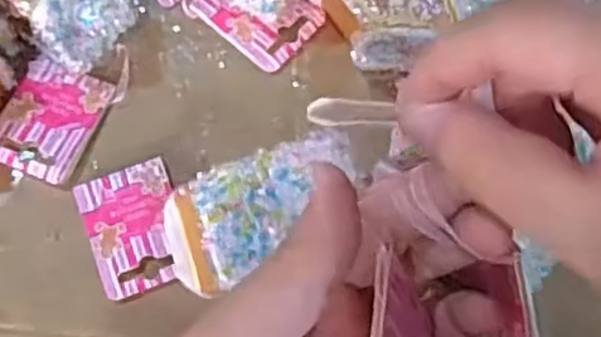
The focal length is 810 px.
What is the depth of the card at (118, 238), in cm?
39.3
